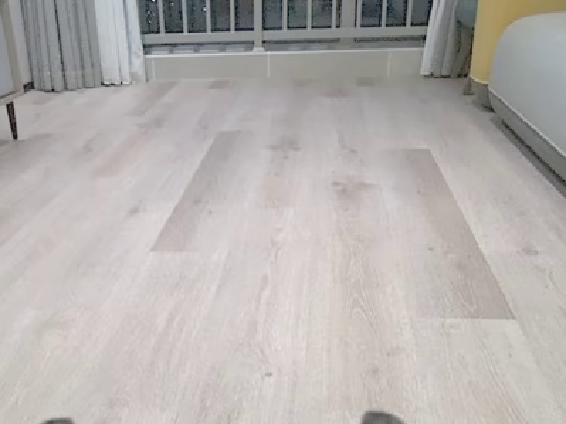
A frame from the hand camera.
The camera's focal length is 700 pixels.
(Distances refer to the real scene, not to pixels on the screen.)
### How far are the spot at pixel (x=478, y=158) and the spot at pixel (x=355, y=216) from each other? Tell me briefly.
Roughly 2.2 feet in a straight line.

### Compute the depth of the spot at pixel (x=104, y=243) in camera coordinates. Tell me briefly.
Maybe 5.7 feet.

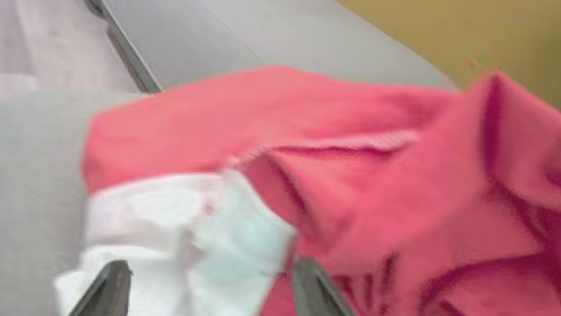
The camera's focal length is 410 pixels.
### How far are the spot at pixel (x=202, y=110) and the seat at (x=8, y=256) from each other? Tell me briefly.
Roughly 0.5 feet in a straight line.

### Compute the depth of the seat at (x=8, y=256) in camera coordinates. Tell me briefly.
Maybe 0.8 feet.

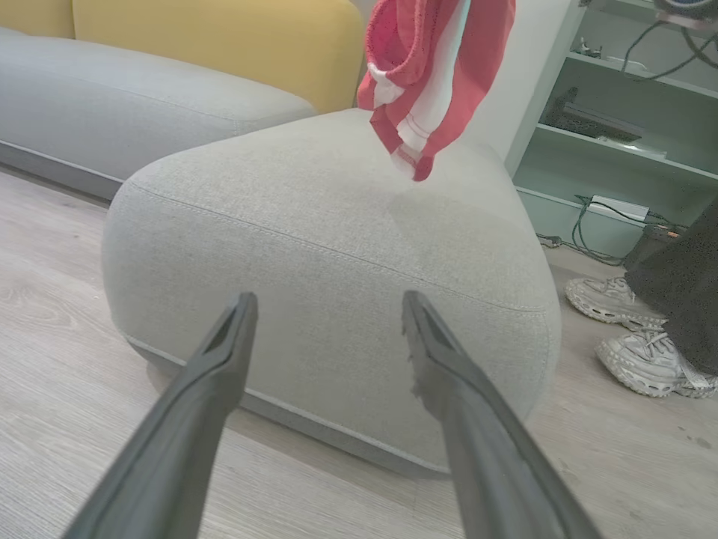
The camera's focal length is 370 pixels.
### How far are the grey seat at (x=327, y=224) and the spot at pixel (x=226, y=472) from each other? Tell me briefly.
Roughly 1.3 feet in a straight line.

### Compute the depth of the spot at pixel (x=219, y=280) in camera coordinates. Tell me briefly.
Maybe 1.4 feet.

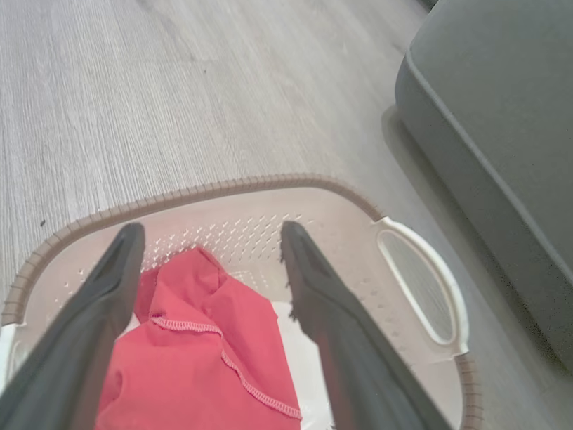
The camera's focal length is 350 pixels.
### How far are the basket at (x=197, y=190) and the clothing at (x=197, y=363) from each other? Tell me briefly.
Roughly 0.4 feet in a straight line.

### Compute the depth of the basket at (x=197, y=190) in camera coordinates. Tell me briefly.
Maybe 0.9 feet.

